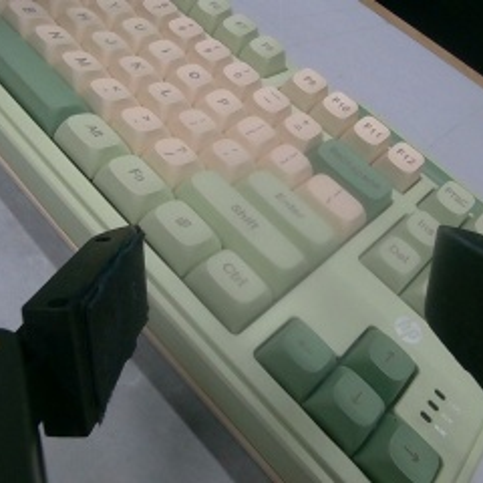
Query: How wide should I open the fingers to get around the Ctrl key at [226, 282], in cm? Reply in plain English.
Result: Edge to edge, the Ctrl key at [226, 282] spans 2.2 centimetres.
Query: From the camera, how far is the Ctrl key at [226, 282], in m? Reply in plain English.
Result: The estimated depth of the Ctrl key at [226, 282] from the camera is 0.128 metres.
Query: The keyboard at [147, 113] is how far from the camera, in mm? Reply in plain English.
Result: The camera is separated from the keyboard at [147, 113] by 163 millimetres.
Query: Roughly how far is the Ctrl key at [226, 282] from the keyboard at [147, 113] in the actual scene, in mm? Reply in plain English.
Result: Straight-line distance, the Ctrl key at [226, 282] to the keyboard at [147, 113]: 76 millimetres.
